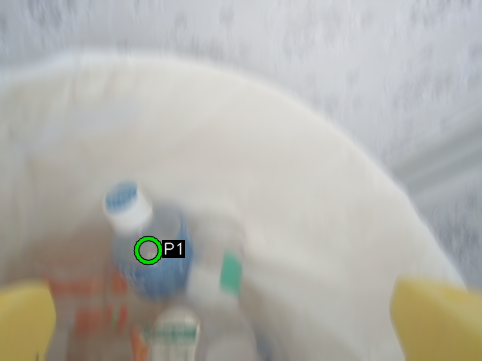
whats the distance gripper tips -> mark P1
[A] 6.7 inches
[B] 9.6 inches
A
